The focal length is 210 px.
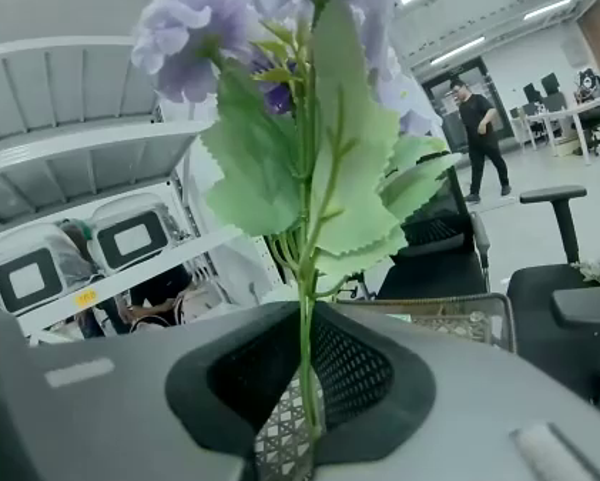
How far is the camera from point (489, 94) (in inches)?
118.97

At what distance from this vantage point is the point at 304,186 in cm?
9.3

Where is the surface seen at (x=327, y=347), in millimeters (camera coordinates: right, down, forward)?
(12, 50, 98)

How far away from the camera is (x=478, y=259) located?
84.6 cm

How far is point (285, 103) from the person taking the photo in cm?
8.3

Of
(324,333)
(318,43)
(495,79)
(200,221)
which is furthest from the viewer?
(495,79)

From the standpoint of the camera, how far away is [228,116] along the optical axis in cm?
8.3

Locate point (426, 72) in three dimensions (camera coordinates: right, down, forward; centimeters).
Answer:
(272.5, -346.8, 323.9)

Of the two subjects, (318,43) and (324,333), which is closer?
(318,43)

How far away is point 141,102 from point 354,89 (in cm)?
143.1

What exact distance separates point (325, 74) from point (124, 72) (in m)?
1.195

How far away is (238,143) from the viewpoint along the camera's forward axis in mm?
88

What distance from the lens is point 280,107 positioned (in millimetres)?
83

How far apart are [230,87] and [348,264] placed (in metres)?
0.097

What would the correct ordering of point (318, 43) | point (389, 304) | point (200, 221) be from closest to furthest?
point (318, 43) < point (389, 304) < point (200, 221)

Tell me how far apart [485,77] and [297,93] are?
5.976 metres

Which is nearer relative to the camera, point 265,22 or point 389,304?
point 265,22

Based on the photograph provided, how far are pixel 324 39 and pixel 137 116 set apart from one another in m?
1.523

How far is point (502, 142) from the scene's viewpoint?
10.782ft

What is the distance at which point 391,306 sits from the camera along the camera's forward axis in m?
0.590

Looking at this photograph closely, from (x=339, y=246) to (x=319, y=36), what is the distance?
9.1 centimetres

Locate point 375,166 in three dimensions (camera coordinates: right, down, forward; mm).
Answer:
(31, -29, 80)
